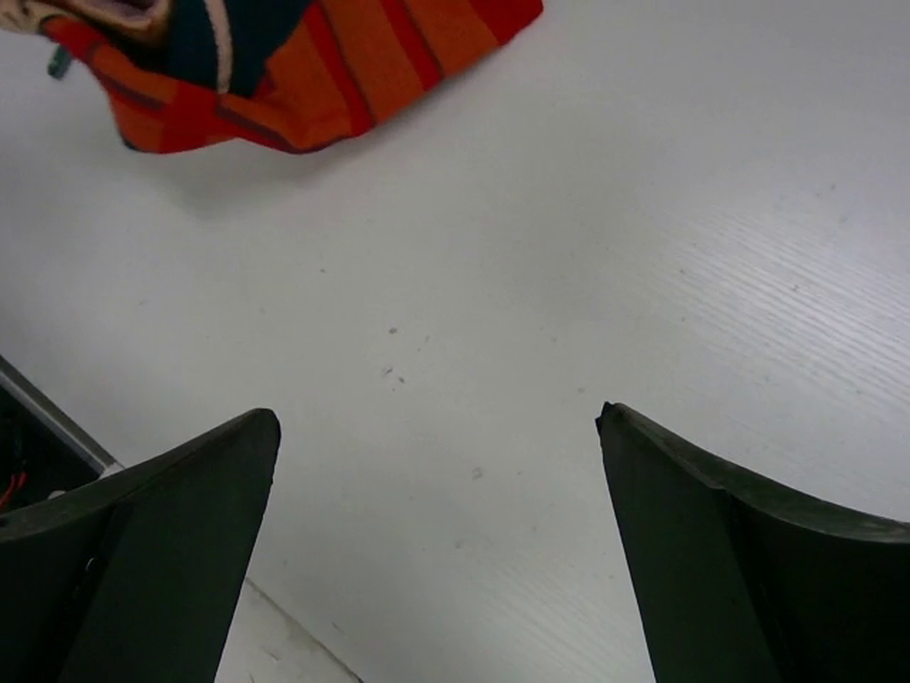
### Should the end effector go left or right so it's aligned with the red cartoon-print placemat near (283,70)?
Options: left | right
left

### how much further does the gripper need to advance to be level with the red cartoon-print placemat near (283,70)
Options: 0.13m | 0.03m | 0.27m | 0.06m
0.27m

